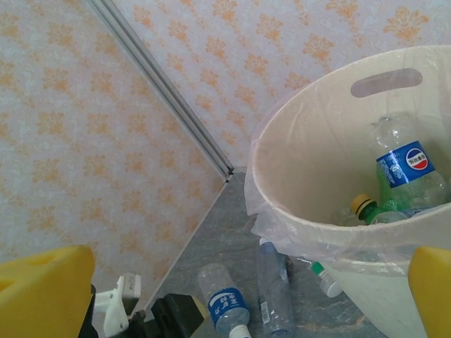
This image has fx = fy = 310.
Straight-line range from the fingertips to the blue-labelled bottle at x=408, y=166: 0.34 m.
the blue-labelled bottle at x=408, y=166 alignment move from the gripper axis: Right 0.19 m / down 0.12 m.
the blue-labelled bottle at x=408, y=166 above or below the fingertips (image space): Above.
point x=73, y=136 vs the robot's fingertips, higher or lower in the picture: Higher.
